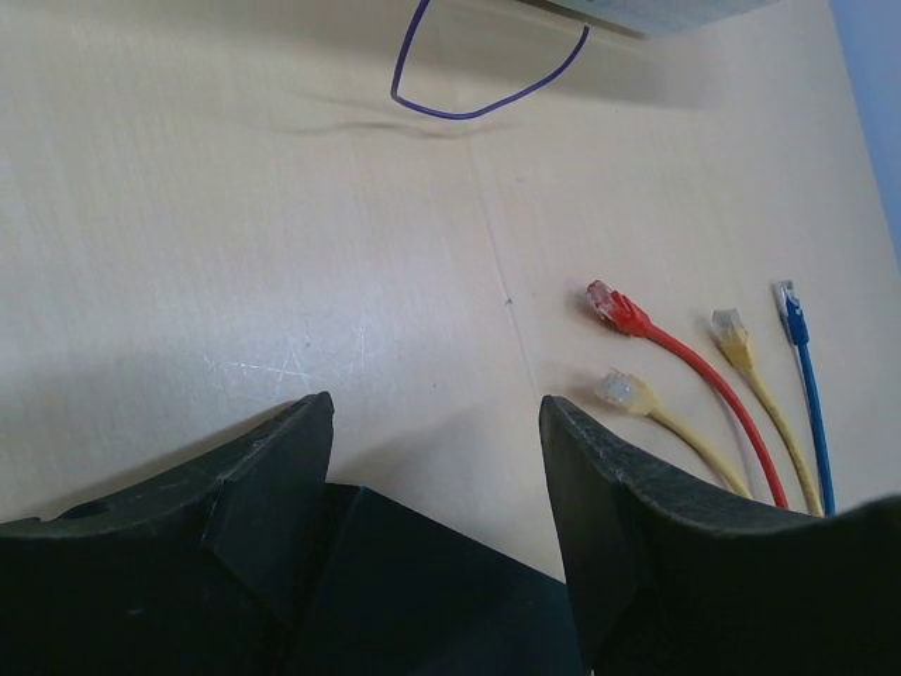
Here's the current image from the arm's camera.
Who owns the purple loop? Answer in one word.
Unknown

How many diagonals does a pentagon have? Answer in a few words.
Five diagonals

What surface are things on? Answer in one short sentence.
They are on a pale, scratched, flat surface.

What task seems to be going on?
Probably handling network cables

